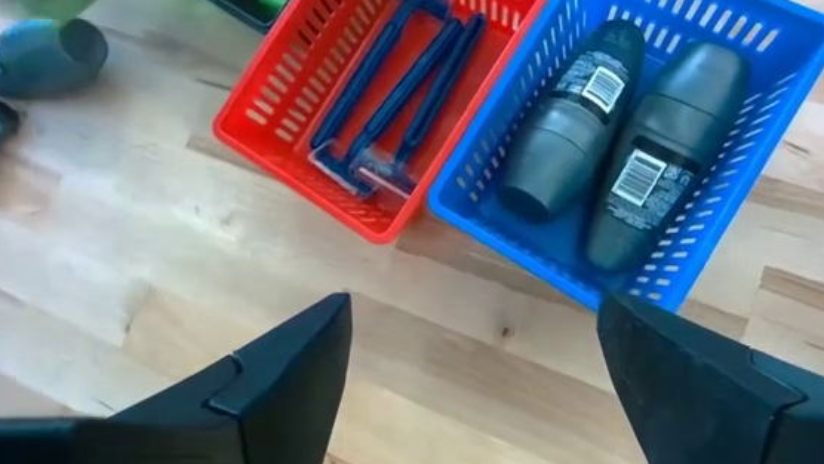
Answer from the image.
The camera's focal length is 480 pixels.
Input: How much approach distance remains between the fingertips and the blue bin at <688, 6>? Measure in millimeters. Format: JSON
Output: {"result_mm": 154}
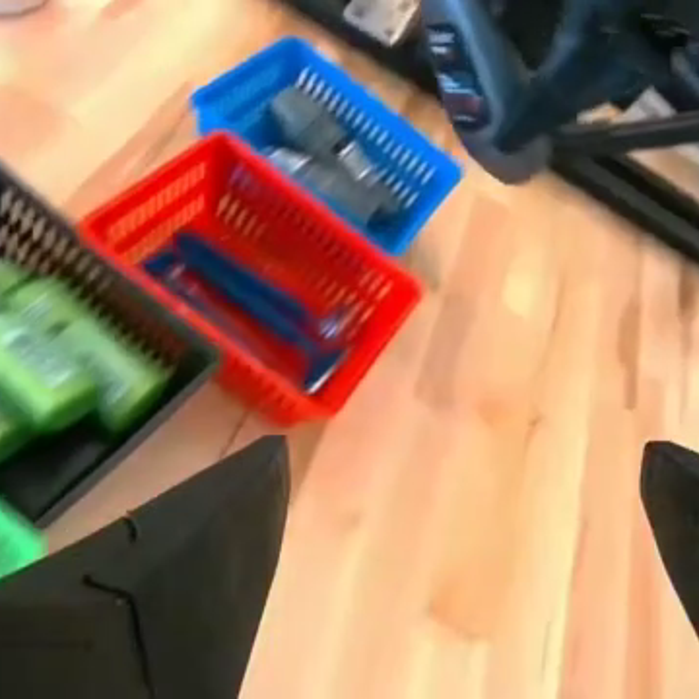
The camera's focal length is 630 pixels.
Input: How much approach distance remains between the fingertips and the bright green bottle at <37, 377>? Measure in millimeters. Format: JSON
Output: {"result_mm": 158}
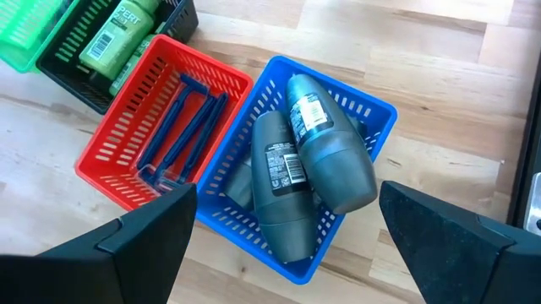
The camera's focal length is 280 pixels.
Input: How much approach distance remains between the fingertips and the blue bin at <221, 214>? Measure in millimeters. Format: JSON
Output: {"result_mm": 114}
